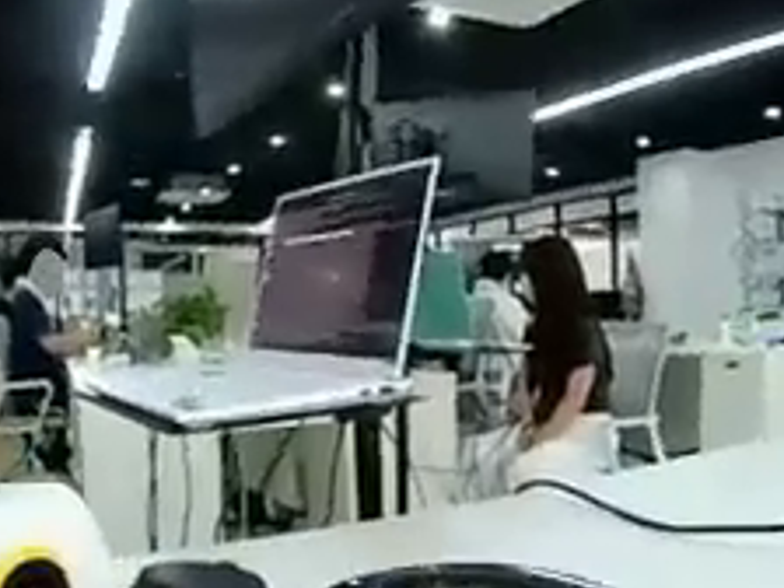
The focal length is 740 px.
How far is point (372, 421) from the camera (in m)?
0.93
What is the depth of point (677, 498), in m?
0.75
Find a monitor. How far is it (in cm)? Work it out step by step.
Position in the image: (341, 264)
Edge pixels: (327, 352), (356, 176)
Span in pixels = sqrt((356 - 327)^2 + (352 - 176)^2) = 178 px
Real span ≈ 22.0 cm
Distance from the camera = focal length * real span / span in pixels = 740 * 22.0 / 178 = 91.5 cm
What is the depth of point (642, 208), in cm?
568.3
